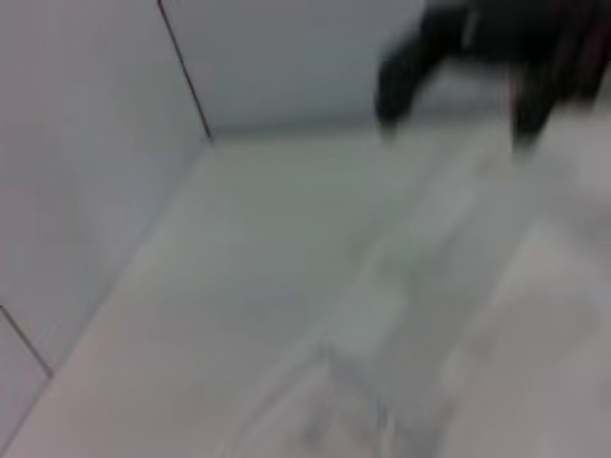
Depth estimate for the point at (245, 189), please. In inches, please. 28.7 in
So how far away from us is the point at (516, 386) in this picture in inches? 17.4 in
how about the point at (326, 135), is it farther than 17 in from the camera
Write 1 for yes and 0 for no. 1
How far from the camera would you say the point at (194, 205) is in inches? 28.6 in
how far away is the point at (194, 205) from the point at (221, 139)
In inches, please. 5.2 in
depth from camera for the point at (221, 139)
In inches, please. 32.0 in
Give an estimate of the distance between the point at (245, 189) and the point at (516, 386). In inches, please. 16.0 in
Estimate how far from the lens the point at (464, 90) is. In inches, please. 27.8 in
